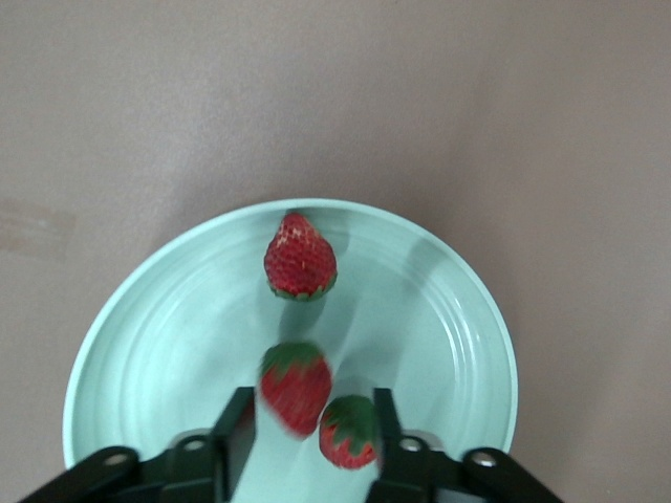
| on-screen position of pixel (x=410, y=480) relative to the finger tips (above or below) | below |
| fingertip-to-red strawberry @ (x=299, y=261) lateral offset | 5 mm left |
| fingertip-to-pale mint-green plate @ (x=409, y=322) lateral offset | 45 mm right |
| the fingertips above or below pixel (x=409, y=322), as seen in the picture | below |
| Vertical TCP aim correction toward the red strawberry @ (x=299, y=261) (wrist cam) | up |
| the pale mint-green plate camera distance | 199 mm |
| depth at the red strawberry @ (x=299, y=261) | 163 mm |
